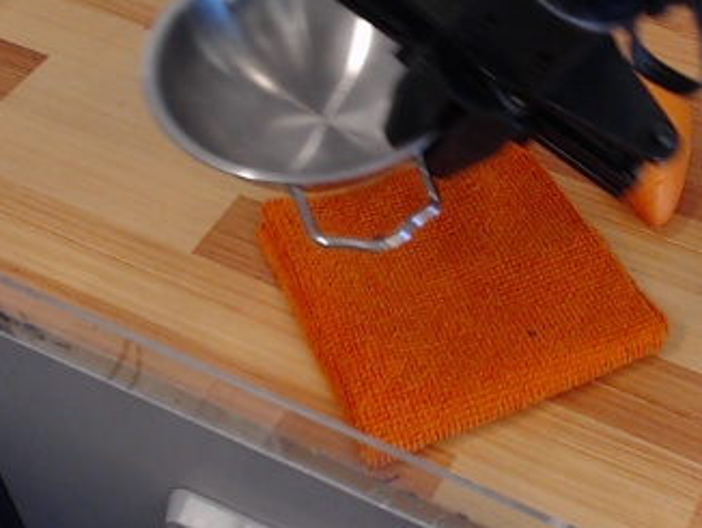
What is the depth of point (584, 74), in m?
0.339
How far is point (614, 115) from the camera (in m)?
0.337
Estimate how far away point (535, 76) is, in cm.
32.6
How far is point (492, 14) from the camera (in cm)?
31.5
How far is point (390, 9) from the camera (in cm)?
34.7
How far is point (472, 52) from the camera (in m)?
0.329
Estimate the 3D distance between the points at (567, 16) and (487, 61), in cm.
4.5
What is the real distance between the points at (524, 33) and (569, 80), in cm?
2.7
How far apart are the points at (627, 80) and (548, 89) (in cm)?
2.4
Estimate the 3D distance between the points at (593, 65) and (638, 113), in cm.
1.7
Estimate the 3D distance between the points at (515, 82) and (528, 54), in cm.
1.2
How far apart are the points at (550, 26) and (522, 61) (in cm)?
1.8
